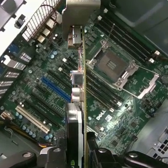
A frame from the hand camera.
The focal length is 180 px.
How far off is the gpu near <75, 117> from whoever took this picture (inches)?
I'd say 5.5 inches.
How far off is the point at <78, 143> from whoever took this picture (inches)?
I'd say 5.3 inches.
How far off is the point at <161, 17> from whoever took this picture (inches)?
I'd say 12.3 inches.
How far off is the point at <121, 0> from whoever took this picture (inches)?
I'd say 13.5 inches.
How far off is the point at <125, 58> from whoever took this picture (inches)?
I'd say 15.8 inches.
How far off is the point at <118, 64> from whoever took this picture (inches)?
I'd say 15.6 inches.
